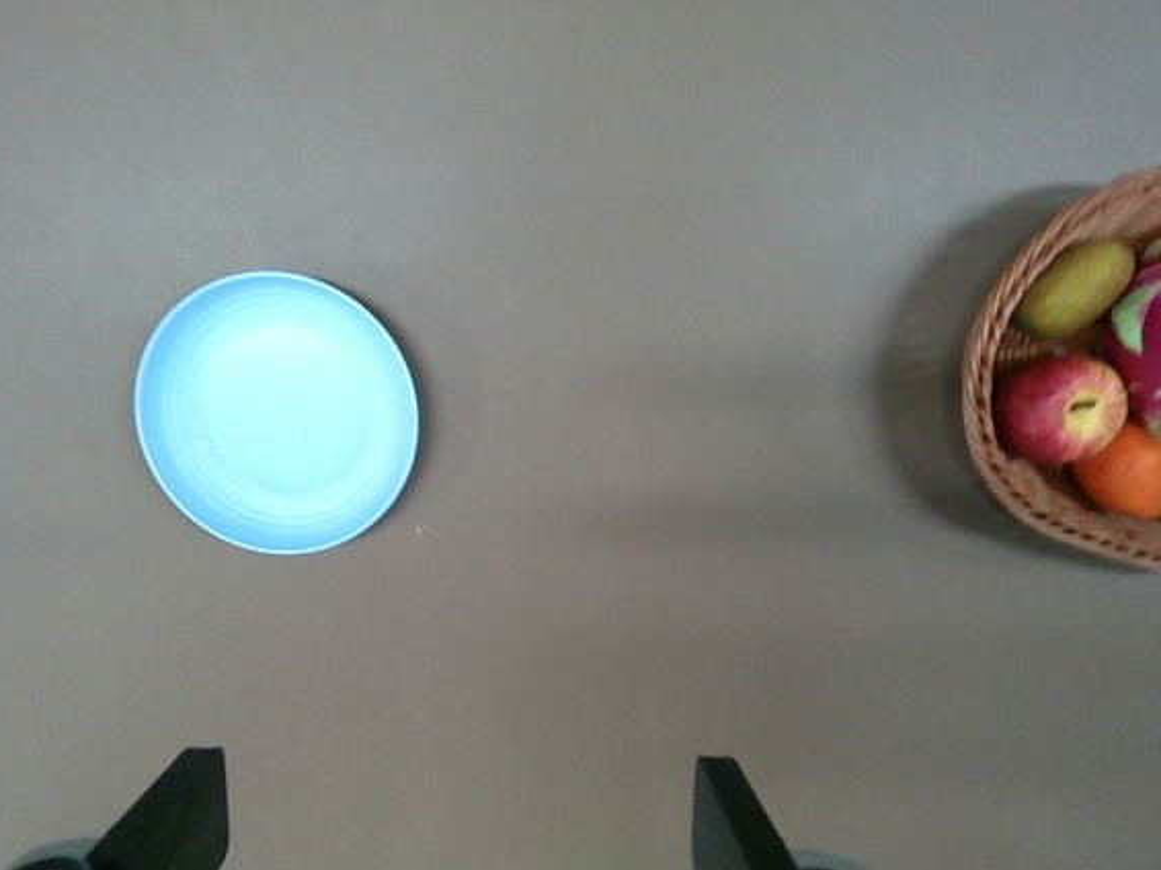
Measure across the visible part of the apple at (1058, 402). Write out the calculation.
Real span ≈ 6.8 cm
Endpoints: (1046, 357), (1075, 459)
Apparent span = √((1075 - 1046)² + (459 - 357)²) = 106 px
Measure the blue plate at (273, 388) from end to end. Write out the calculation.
Real span ≈ 19.8 cm
Endpoints: (136, 412), (417, 412)
Apparent span = 417 - 136 = 281 px
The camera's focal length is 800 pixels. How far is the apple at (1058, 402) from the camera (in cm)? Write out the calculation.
Distance from the camera = focal length · real span / apparent span = 800 · 6.8 / 106 = 51.3 cm
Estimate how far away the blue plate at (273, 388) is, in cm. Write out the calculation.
Distance from the camera = focal length · real span / apparent span = 800 · 19.8 / 281 = 56.4 cm
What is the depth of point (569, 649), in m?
0.62
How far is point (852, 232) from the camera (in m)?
0.54
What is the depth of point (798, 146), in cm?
52.9
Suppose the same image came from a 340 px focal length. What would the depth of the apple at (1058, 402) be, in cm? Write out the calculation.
Distance from the camera = focal length · real span / apparent span = 340 · 6.8 / 106 = 21.8 cm
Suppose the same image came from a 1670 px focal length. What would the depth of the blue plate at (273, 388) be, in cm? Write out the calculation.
Distance from the camera = focal length · real span / apparent span = 1670 · 19.8 / 281 = 117.7 cm
